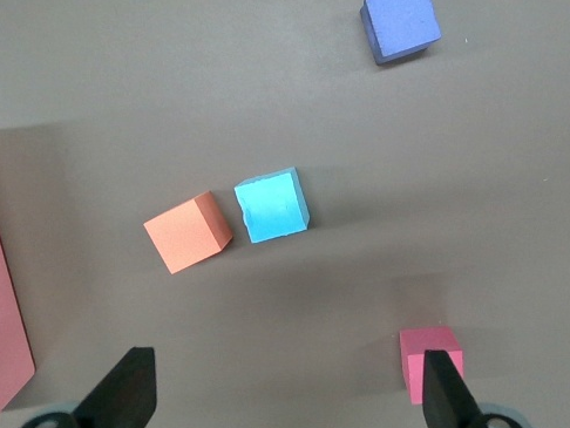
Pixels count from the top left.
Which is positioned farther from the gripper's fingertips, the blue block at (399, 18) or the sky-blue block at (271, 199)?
the blue block
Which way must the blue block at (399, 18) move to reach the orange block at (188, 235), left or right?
left
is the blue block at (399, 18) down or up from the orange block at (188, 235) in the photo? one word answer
up
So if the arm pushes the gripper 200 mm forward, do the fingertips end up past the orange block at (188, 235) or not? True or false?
false
